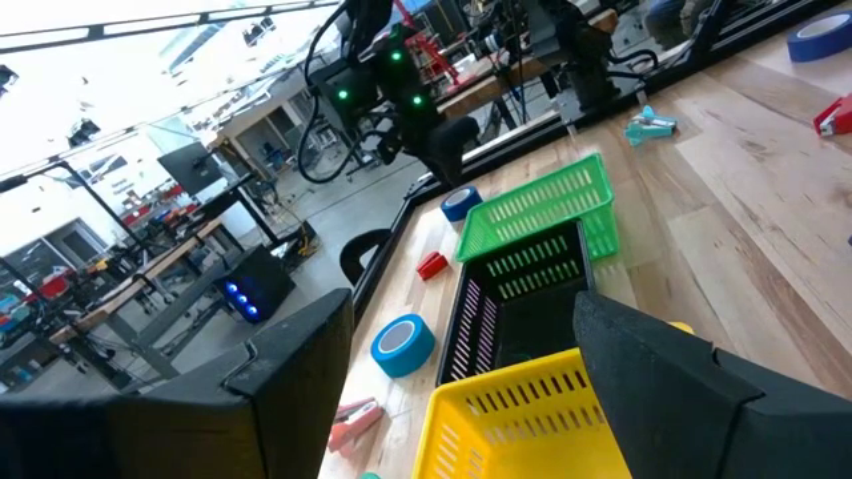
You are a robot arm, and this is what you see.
Tell me whether the jaws would still fall short of the yellow basket @ 515,421 once pushed 7 inches along their axis.
no
What's the vertical misalignment between the gripper heading and the blue tape roll @ 404,343, seen in the wrist cam?
down by 6.8 inches
Left or right of the gripper: the green basket @ 569,194?
right
Compute the up-down displacement of the yellow basket @ 515,421 from the gripper's pointing axis in the tool frame.
down by 5.6 inches
